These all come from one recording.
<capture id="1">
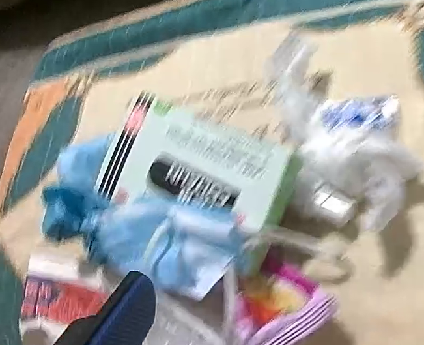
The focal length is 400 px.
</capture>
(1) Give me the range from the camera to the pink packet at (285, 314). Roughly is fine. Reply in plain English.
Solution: I'd estimate 175 mm.
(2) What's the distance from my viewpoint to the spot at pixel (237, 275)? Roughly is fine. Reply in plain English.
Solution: 176 mm.
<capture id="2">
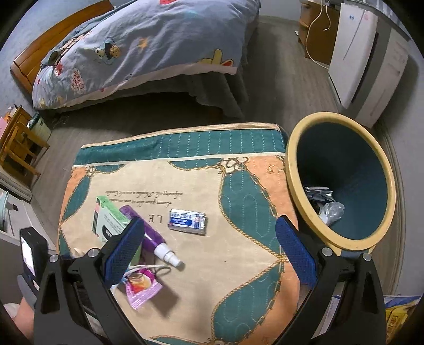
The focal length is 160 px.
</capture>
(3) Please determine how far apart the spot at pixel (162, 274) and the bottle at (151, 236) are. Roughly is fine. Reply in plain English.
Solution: About 60 mm apart.
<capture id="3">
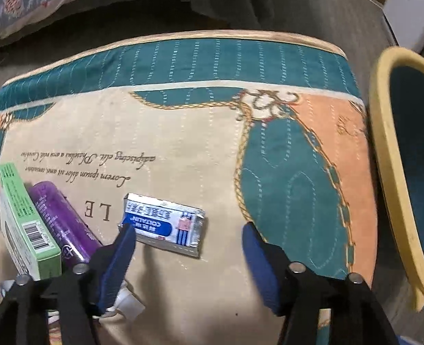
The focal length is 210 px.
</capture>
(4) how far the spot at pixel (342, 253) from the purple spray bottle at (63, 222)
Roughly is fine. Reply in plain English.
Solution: About 193 mm.
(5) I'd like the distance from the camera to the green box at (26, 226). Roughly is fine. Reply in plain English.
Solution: I'd say 90 mm.
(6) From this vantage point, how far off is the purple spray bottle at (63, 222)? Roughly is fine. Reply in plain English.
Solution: Roughly 117 mm from the viewpoint.
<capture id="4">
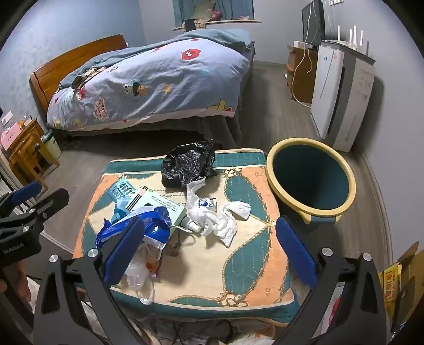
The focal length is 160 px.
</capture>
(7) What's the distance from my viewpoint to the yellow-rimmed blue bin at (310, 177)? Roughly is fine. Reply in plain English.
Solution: Maybe 476 mm.
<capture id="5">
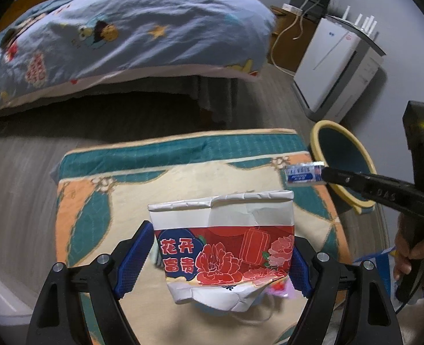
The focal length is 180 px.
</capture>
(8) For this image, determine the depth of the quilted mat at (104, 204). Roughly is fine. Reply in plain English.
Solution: 236 mm, roughly.
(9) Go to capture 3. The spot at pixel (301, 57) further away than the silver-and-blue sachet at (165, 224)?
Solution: Yes
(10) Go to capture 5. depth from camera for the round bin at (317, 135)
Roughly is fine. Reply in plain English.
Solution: The depth is 353 mm.
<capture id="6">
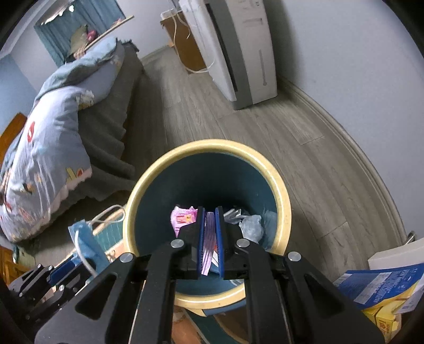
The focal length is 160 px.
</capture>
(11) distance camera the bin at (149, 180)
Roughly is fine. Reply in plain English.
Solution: It's roughly 278 mm from the lens.
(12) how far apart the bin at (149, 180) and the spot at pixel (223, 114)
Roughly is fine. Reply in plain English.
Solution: Roughly 527 mm in a straight line.
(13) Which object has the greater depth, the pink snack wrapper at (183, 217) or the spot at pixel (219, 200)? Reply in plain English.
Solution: Probably the spot at pixel (219, 200).
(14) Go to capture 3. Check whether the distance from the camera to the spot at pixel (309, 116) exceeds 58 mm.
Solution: Yes
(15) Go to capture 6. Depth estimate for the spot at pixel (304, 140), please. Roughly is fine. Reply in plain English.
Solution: It's roughly 507 mm from the lens.
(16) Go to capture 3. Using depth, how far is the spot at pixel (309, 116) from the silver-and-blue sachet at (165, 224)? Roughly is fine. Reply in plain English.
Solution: Approximately 125 mm.
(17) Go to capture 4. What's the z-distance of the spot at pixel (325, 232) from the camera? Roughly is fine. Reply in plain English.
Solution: I'd estimate 469 mm.
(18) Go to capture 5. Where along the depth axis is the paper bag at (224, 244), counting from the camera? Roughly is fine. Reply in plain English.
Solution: Estimated at 85 mm.
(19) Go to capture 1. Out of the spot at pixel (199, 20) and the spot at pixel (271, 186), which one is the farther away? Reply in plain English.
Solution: The farther one is the spot at pixel (199, 20).
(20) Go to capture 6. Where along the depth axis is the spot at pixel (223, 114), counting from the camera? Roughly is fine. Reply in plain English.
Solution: Depth: 693 mm.
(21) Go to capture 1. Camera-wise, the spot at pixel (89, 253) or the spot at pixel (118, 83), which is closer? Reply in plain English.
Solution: The nearer one is the spot at pixel (89, 253).
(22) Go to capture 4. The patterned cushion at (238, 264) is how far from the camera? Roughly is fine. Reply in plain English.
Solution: The camera is 259 mm from the patterned cushion at (238, 264).
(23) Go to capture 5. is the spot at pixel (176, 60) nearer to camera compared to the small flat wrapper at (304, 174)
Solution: No
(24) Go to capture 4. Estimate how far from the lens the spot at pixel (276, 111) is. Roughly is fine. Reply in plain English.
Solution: Estimated at 1057 mm.
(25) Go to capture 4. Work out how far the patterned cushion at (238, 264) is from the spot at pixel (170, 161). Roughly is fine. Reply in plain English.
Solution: About 280 mm.
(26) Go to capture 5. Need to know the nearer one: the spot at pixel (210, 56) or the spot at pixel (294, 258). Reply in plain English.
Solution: the spot at pixel (294, 258)
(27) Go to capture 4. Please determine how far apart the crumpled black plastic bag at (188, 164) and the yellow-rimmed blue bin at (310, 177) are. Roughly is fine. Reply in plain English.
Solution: approx 403 mm
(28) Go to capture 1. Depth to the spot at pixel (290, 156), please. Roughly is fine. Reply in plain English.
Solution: I'd estimate 193 mm.
